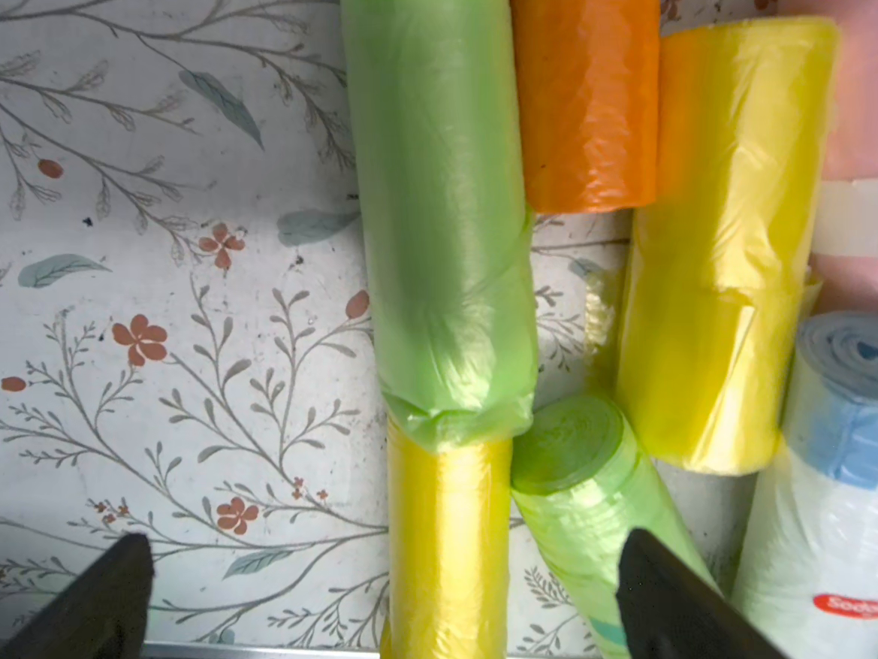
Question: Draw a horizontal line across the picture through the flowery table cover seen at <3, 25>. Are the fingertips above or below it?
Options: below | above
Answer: below

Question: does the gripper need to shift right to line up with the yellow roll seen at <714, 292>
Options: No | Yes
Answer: Yes

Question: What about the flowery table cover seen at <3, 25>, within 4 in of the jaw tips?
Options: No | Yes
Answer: No

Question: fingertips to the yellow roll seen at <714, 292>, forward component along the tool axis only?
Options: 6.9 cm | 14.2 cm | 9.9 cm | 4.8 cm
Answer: 6.9 cm

